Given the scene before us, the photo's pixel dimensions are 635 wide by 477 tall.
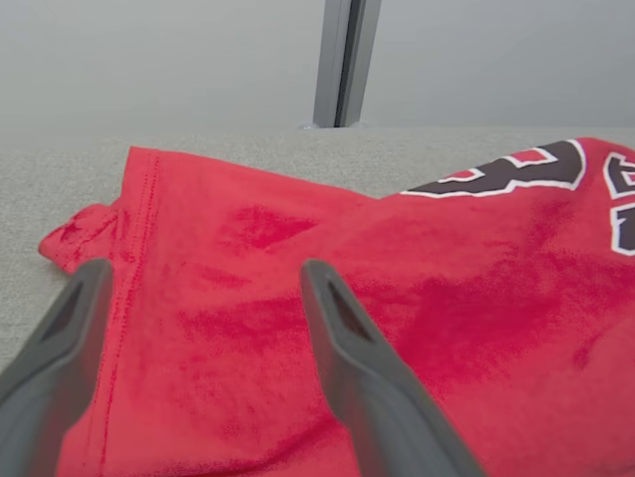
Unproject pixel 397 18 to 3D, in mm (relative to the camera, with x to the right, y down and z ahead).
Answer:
(94, -266, 618)

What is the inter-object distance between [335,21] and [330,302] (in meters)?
0.579

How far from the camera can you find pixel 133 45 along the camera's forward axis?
0.570 m

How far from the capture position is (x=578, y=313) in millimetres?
205

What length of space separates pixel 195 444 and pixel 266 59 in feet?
1.811

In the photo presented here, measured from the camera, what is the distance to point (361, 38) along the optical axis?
2.057 feet

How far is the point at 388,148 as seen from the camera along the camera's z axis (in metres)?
0.350

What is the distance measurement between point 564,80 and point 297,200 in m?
0.595

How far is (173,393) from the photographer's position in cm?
15.4

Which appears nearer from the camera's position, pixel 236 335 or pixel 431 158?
pixel 236 335

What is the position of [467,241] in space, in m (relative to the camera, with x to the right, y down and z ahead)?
(0.055, 0.001, 0.197)

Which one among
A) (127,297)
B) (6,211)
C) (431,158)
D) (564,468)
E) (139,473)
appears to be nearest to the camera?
(139,473)

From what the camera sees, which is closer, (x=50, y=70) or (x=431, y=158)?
(x=431, y=158)

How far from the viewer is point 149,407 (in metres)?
0.149

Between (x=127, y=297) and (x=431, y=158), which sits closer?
(x=127, y=297)

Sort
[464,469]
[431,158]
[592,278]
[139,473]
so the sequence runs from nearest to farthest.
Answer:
[464,469] < [139,473] < [592,278] < [431,158]

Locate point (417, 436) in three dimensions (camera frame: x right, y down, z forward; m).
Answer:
(0.013, 0.026, 0.069)

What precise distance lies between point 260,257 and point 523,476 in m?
0.114

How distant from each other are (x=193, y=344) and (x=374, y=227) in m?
0.082

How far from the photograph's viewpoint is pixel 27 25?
531 mm

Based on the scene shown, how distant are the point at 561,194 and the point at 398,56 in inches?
18.86

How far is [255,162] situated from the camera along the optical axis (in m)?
0.319

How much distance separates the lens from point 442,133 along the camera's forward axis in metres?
0.385
